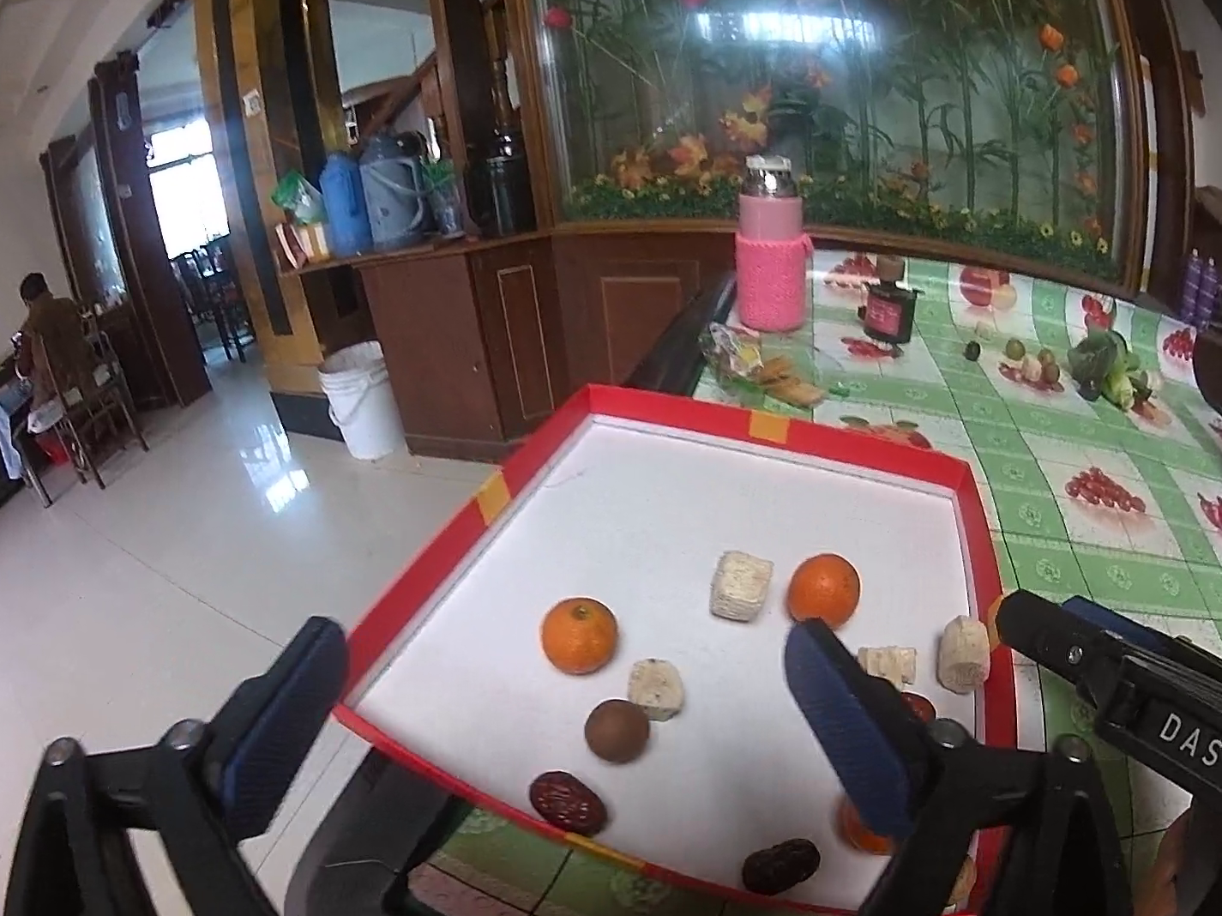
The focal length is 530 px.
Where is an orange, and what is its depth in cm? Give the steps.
Position in the image: (579, 636)
Opposite edges: (541, 635), (617, 635)
Size in pixels = 617 − 541 = 76 px
Real size ≈ 2.9 cm
Distance = focal length × real size / size in pixels = 530 × 2.9 / 76 = 20.2 cm
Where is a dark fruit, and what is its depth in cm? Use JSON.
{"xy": [784, 864], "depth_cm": 11.7}
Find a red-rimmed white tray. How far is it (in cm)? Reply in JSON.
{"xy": [622, 504], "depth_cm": 29.0}
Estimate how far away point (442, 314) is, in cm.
147.6
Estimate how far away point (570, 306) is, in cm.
149.7
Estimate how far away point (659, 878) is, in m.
0.122
